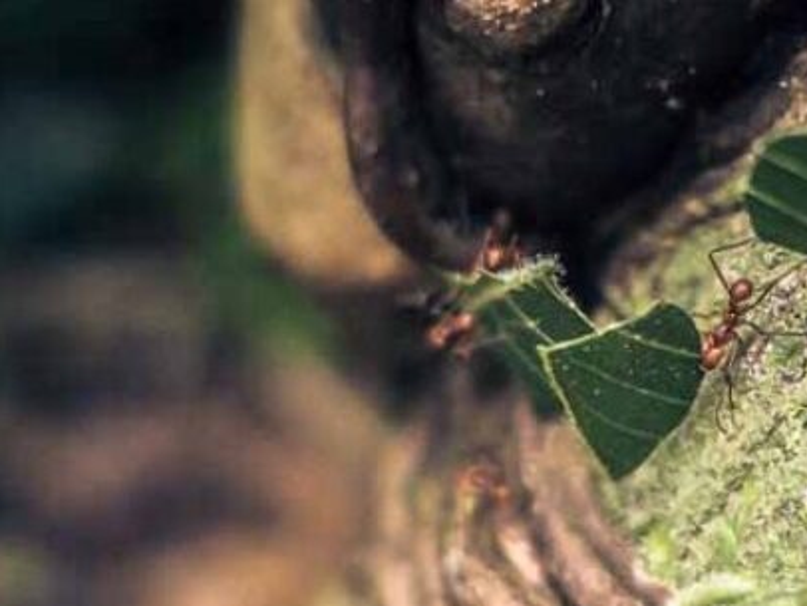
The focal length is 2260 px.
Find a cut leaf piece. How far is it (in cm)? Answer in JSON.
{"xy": [629, 384], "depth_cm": 17.0}
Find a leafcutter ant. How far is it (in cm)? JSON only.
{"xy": [736, 316], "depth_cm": 16.9}
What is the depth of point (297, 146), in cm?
20.3
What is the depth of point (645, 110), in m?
0.178
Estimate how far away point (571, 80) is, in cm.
17.2
